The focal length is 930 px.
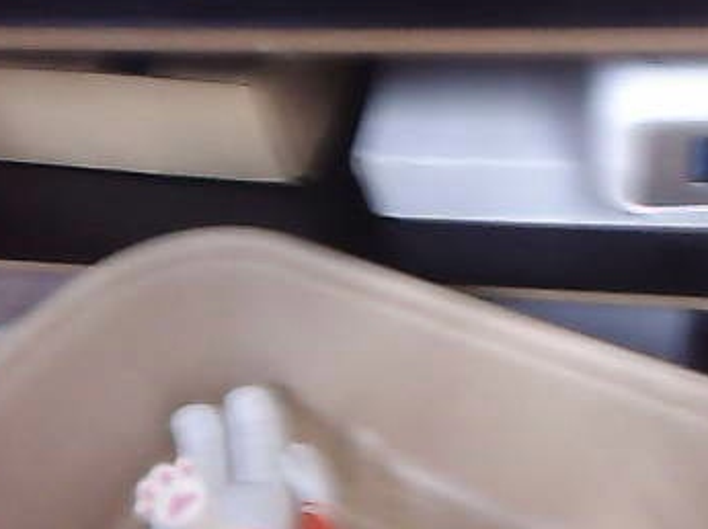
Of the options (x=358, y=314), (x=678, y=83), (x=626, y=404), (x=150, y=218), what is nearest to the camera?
(x=678, y=83)

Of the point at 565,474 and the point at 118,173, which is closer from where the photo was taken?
the point at 565,474

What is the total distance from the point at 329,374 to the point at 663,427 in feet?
0.237

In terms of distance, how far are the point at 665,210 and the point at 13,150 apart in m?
0.154

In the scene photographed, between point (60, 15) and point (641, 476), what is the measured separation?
130 mm

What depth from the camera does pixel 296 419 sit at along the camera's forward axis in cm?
21.1

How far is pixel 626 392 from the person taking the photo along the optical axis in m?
0.163

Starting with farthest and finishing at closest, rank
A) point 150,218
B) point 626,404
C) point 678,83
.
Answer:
point 150,218 → point 626,404 → point 678,83

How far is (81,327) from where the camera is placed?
0.196 metres

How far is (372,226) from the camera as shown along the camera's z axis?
0.201 meters

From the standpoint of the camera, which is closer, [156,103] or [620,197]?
[620,197]

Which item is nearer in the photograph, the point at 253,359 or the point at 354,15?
the point at 354,15

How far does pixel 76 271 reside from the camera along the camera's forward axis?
0.217 m

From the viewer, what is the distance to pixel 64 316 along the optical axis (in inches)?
7.73

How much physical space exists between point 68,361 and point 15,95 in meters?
0.062

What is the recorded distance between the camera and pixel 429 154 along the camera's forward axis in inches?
7.44

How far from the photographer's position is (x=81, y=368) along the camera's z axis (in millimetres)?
198

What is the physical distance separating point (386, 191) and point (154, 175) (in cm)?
6.1

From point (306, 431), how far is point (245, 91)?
75 mm

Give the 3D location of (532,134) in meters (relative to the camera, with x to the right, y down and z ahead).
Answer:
(0.036, -0.026, 0.185)

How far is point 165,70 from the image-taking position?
0.645 feet

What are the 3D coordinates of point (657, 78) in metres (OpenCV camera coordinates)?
(0.047, -0.029, 0.140)

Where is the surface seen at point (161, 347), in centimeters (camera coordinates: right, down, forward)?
(-4.0, 1.7, 20.4)
